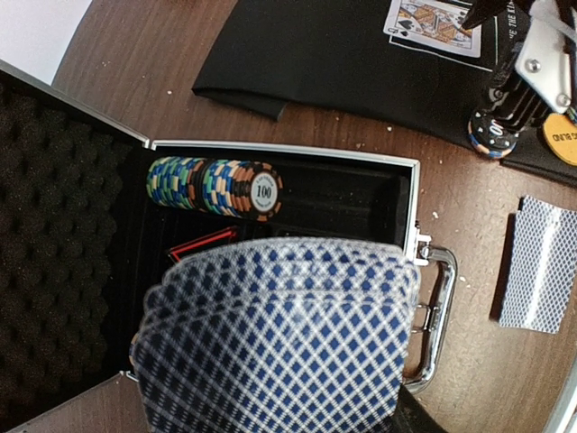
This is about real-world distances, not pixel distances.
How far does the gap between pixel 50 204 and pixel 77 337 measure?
102 mm

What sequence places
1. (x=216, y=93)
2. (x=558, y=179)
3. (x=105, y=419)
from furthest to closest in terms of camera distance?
(x=105, y=419) → (x=216, y=93) → (x=558, y=179)

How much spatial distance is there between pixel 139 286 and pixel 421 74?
279 millimetres

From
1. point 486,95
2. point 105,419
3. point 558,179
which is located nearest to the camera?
point 486,95

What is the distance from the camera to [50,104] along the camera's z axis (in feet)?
0.42

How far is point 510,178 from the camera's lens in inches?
7.43

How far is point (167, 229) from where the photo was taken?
0.768 ft

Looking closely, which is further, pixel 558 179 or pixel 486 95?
pixel 558 179

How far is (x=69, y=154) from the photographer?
0.16 m

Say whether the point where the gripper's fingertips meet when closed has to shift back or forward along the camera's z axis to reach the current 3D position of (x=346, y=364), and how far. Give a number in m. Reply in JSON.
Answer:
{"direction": "back", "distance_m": 0.036}

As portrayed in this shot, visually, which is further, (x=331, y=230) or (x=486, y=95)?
(x=331, y=230)

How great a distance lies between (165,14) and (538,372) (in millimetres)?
527

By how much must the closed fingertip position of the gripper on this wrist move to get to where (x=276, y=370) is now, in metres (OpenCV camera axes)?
(-0.005, -0.023, -0.037)

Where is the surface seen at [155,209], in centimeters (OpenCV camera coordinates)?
(-11.2, -1.2, 22.2)

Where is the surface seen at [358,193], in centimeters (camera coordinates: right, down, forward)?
(4.3, -2.2, 20.7)

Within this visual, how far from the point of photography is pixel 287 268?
0.190 feet

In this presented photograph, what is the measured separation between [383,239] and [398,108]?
0.10 meters

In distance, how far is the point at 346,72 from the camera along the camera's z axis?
217 mm

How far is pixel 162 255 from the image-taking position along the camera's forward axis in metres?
0.23

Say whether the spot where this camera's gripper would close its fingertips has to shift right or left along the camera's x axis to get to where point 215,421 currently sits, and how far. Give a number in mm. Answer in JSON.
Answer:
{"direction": "left", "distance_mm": 19}

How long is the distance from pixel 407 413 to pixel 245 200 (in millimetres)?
158

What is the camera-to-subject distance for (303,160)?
7.87 inches

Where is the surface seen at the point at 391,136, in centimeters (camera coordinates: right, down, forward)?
(7.1, -6.6, 21.3)

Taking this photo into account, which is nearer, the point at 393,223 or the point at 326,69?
the point at 393,223

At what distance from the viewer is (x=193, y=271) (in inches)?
2.19

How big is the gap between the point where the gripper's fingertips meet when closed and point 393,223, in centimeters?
11.7

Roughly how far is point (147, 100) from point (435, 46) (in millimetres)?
281
